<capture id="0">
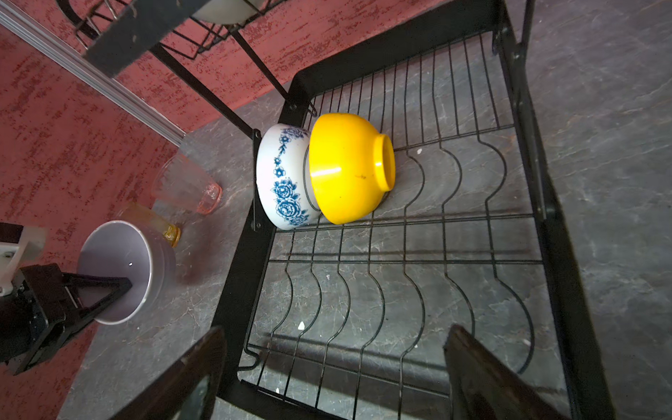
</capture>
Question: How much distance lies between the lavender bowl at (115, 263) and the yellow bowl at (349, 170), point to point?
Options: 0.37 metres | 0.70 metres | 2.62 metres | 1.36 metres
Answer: 0.37 metres

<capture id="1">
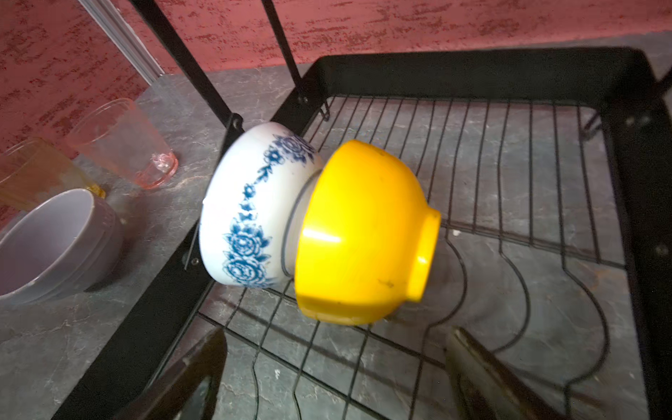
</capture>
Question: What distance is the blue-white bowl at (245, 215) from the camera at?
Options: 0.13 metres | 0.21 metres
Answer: 0.13 metres

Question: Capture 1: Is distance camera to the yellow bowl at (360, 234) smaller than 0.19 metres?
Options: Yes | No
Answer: Yes

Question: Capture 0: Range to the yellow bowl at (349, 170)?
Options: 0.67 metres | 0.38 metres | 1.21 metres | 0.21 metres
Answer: 0.21 metres

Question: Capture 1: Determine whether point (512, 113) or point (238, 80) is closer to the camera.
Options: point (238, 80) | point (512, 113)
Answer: point (512, 113)

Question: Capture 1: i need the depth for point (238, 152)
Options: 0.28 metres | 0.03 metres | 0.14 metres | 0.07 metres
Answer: 0.14 metres

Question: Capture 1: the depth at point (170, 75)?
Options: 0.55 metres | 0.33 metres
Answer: 0.55 metres

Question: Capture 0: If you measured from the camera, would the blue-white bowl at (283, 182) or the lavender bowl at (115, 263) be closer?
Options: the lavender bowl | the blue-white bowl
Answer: the blue-white bowl

